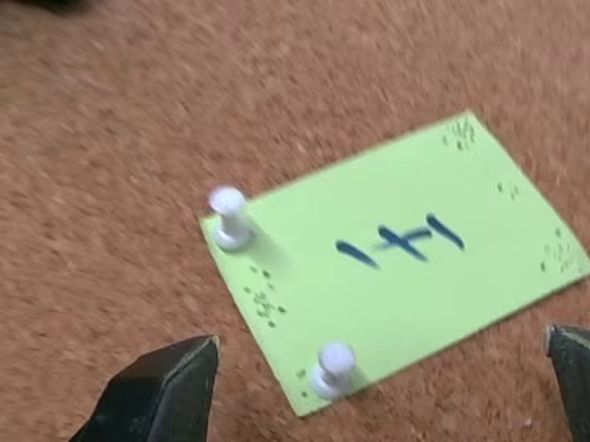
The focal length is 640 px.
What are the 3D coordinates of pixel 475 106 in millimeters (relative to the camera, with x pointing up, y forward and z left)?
(28, 162, -45)

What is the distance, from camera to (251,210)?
5.55 inches

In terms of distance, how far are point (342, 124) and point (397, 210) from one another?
27mm

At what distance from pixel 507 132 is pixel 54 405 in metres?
0.119

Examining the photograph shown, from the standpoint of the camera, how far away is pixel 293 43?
0.169 metres

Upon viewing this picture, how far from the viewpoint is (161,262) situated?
0.133m

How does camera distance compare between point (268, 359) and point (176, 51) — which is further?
point (176, 51)

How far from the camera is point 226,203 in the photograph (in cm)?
12.6

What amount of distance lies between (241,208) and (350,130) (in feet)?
0.136

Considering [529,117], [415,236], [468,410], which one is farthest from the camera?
[529,117]

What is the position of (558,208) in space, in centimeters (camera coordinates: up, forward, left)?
(0.3, 14.6, -6.1)

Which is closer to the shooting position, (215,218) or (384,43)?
(215,218)

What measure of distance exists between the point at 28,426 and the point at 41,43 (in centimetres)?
9.7

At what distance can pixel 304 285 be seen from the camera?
0.132 m

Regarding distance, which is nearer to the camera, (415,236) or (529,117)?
(415,236)

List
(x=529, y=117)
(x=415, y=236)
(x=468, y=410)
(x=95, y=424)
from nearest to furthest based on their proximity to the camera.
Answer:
(x=95, y=424)
(x=468, y=410)
(x=415, y=236)
(x=529, y=117)

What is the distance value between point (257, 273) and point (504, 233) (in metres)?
0.056

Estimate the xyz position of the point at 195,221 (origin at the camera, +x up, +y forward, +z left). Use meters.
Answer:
(0.000, 0.139, 0.021)

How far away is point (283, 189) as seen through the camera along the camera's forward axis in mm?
144

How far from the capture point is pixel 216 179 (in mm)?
145

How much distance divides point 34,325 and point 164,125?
0.179ft

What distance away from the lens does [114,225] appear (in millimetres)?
137

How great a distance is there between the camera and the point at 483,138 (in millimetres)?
156
